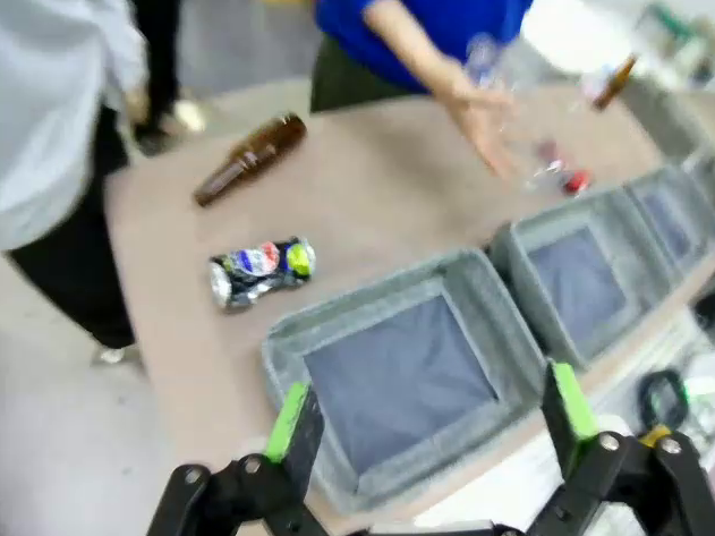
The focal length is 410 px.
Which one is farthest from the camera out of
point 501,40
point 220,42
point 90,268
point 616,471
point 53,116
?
point 220,42

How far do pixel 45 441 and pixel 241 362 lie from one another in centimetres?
114.3

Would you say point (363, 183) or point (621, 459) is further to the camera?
point (363, 183)

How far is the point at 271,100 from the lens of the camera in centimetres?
182.7

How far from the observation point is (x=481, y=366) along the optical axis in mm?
513

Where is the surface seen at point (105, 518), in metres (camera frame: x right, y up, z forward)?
(-0.796, -0.788, 0.950)

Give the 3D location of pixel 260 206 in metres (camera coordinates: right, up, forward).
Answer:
(-0.137, 0.086, 0.563)

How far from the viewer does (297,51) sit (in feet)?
6.66

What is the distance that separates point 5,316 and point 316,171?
1.40 metres

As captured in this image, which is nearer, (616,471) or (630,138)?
(616,471)

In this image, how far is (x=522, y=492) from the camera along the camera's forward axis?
0.58 metres

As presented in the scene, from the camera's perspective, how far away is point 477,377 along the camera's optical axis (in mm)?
506

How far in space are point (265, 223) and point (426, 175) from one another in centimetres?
26.8

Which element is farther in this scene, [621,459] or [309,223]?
[309,223]

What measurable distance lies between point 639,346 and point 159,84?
1.64m

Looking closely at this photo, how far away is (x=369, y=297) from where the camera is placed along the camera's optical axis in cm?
48.4

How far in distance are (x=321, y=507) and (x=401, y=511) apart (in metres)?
0.10

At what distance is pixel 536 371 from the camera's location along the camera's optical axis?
0.45m

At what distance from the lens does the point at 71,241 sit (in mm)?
482

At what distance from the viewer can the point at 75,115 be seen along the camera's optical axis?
382 mm

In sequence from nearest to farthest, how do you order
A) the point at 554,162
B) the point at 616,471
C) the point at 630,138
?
1. the point at 616,471
2. the point at 554,162
3. the point at 630,138

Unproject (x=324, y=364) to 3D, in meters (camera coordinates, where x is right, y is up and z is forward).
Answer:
(-0.039, -0.114, 0.477)

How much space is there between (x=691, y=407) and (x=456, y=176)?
0.77 meters
